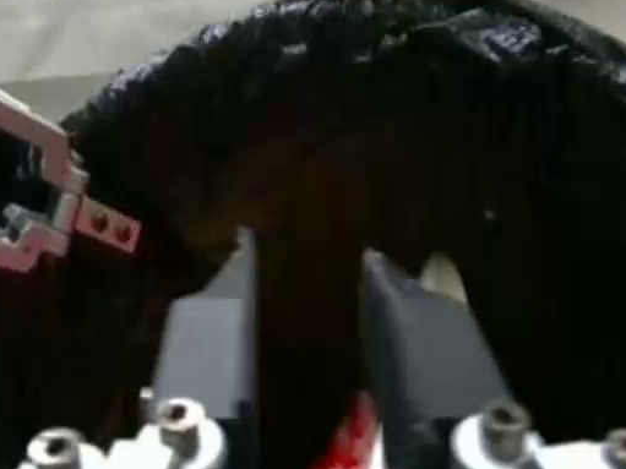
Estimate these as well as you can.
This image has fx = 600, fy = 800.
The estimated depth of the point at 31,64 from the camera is 49.8 centimetres.
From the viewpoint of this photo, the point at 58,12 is 48.7 centimetres away.
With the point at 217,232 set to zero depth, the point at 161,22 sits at 25.0 centimetres.
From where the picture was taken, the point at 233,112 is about 22.0 centimetres away.
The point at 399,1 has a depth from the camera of 20.5 centimetres.
